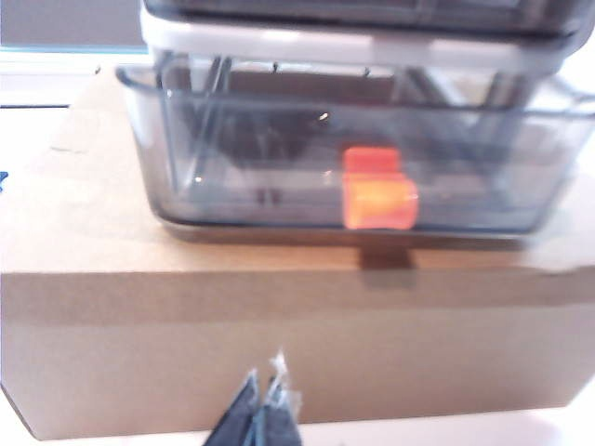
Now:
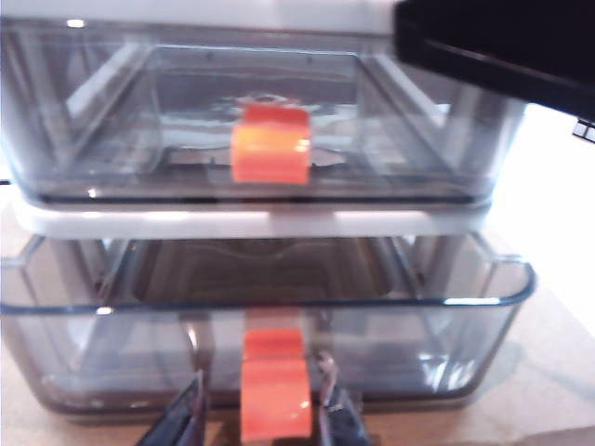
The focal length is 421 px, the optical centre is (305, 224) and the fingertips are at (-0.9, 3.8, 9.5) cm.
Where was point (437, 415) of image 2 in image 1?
[499, 253]
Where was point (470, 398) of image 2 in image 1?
[527, 243]
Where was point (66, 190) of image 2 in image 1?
[199, 3]
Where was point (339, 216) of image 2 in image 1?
[434, 46]
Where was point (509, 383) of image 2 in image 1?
[560, 238]
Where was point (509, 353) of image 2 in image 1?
[560, 219]
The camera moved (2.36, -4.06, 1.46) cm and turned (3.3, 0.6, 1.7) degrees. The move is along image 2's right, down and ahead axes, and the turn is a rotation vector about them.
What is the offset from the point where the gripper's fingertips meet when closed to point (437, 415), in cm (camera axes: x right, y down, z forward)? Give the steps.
Match in image 1: (499, 253)
Lens distortion: small
Corrected for the turn = (499, 253) rotated by (-3.3, -0.6, -1.7) degrees = (496, 272)
Shift in y = 272 - 415 = -143 px
Pixels from centre = 272 - 224 = 48 px
Depth = (focal length * move down - pixels from centre * move ahead) / shift = (421 * (-4.06) - 48 * 1.46) / (-143) = (-1709.26 - 70.08) / (-143) = -1779.34 / (-143) = 12.4 cm
Right of the camera = (x - centre x) * depth / focal length = (437 - 305) * 12.4 / 421 = 3.9 cm
Down from the camera = (y - centre y) * depth / focal length = (415 - 224) * 12.4 / 421 = 5.6 cm
Offset = (right, down, depth) - fingertips = (3.9, 5.6, 12.4) - (-0.9, 3.8, 9.5) = (4.8, 1.8, 2.9) cm
Between the fingers? no
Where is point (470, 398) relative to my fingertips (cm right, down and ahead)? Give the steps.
Match in image 1: (527, 243)
Lens distortion: small
Corrected for the turn = (527, 243) rotated by (-3.3, -0.6, -1.7) degrees = (523, 261)
Shift in y = 261 - 398 = -137 px
Pixels from centre = 261 - 224 = 37 px
Depth = (focal length * move down - pixels from centre * move ahead) / shift = (421 * (-4.06) - 37 * 1.46) / (-137) = (-1709.26 - 54.02) / (-137) = -1763.28 / (-137) = 12.9 cm
Right of the camera = (x - centre x) * depth / focal length = (470 - 305) * 12.9 / 421 = 5.1 cm
Down from the camera = (y - centre y) * depth / focal length = (398 - 224) * 12.9 / 421 = 5.3 cm
Offset = (right, down, depth) - fingertips = (5.1, 5.3, 12.9) - (-0.9, 3.8, 9.5) = (6.0, 1.5, 3.4) cm
Between the fingers? no
